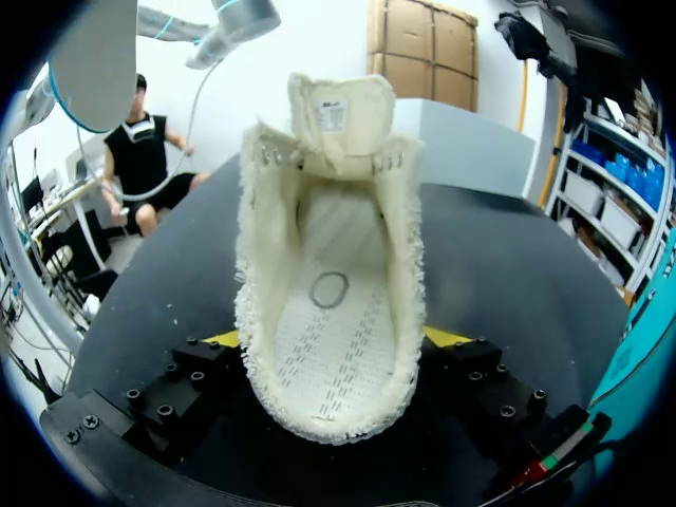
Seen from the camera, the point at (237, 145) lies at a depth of 1.321 m.
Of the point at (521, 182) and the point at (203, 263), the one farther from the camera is the point at (521, 182).
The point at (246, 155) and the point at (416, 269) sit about 0.093 m from each other.
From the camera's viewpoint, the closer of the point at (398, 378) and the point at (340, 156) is the point at (398, 378).
